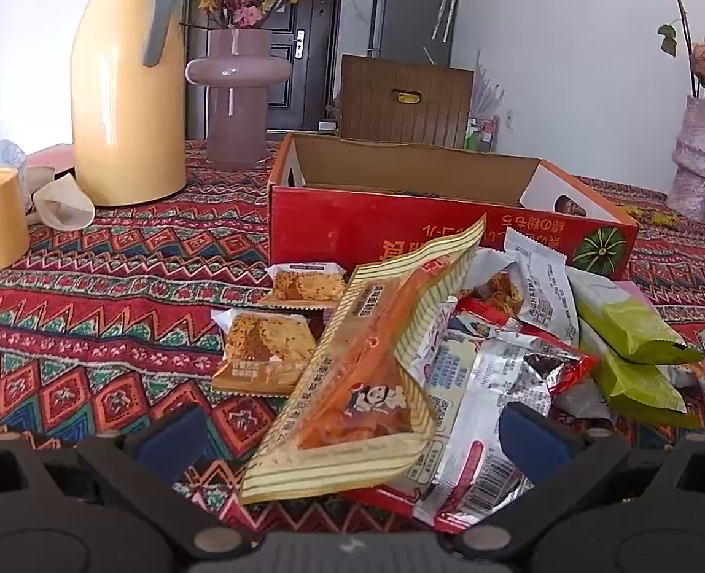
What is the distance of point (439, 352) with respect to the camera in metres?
0.214

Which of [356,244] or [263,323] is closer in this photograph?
[263,323]

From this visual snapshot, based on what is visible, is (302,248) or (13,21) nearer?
(302,248)

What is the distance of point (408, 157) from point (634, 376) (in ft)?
1.324

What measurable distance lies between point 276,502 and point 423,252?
14.9cm

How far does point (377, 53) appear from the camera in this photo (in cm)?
293.0

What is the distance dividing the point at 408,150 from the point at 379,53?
2800mm

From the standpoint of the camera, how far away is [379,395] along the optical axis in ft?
0.525

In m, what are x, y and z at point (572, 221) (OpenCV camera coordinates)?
(0.183, -0.055, 0.349)

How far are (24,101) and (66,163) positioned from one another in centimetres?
253.8

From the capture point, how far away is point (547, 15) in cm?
152.8

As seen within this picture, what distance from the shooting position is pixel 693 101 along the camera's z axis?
64.8 cm

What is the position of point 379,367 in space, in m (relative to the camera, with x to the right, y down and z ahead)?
(0.010, 0.030, 0.170)

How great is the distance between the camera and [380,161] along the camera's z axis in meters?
0.545

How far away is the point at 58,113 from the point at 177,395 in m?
2.943

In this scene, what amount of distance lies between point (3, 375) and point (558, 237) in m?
0.421

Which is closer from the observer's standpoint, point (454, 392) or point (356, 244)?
point (454, 392)

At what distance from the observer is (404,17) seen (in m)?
2.783

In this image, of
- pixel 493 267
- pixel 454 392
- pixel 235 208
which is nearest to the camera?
pixel 454 392

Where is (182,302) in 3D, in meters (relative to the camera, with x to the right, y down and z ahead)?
(-0.121, 0.011, 0.312)

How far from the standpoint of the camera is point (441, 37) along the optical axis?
285.3 centimetres

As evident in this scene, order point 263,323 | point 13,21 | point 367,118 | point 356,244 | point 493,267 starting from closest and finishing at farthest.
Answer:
point 263,323, point 493,267, point 356,244, point 367,118, point 13,21

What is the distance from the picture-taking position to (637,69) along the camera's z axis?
40.80 inches
